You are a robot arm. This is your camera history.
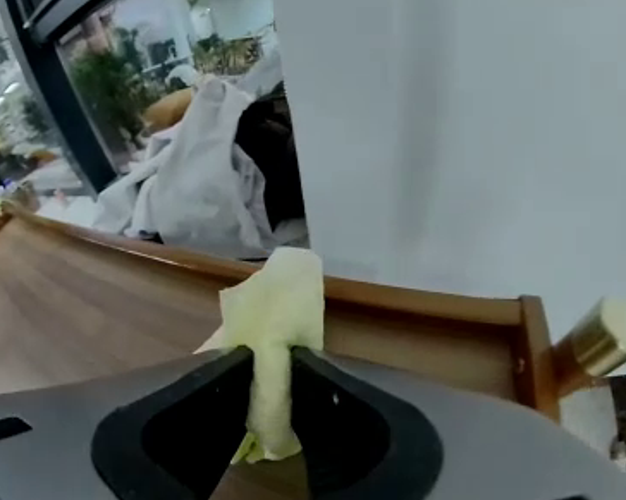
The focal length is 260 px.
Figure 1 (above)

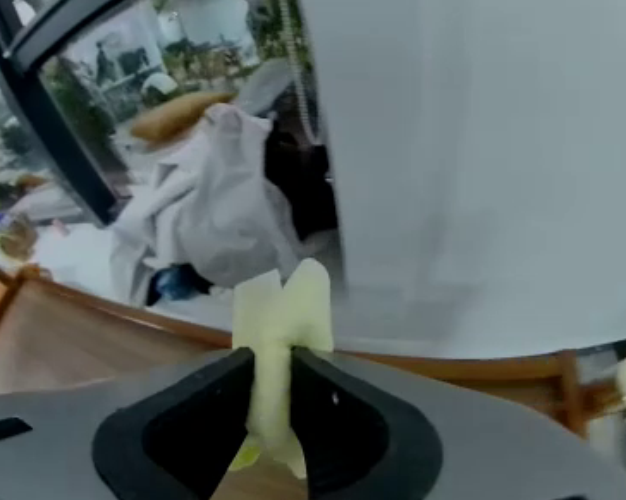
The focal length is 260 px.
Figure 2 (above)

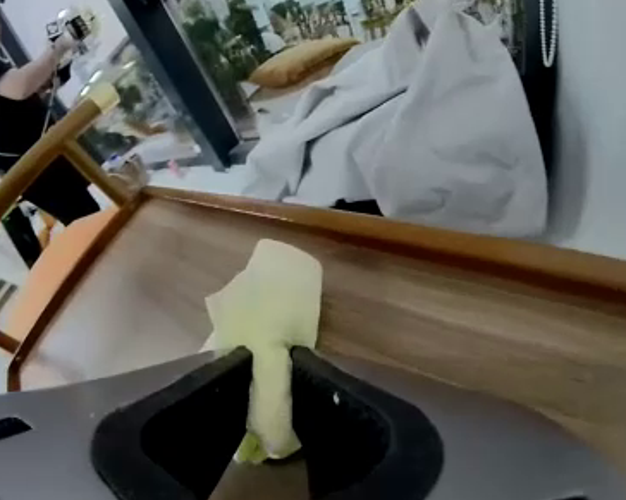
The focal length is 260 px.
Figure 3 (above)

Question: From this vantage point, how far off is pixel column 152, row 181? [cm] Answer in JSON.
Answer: {"answer_cm": 109.8}

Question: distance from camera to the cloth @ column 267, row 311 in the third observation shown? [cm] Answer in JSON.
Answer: {"answer_cm": 11.5}

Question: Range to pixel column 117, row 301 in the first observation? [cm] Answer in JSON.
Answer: {"answer_cm": 14.2}

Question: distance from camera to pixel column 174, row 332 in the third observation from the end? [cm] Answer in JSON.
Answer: {"answer_cm": 12.6}

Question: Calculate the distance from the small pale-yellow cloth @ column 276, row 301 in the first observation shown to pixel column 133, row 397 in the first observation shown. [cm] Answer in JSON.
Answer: {"answer_cm": 6.8}

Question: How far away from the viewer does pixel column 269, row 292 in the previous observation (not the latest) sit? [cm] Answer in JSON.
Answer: {"answer_cm": 11.9}

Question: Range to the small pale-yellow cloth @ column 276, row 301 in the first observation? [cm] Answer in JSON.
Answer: {"answer_cm": 11.5}

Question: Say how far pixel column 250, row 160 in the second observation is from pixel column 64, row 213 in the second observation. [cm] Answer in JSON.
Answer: {"answer_cm": 116.3}

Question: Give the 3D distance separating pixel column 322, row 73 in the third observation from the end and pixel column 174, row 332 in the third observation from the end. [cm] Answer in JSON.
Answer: {"answer_cm": 22.4}

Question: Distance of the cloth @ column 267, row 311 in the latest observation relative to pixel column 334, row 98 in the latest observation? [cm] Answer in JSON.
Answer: {"answer_cm": 46.9}

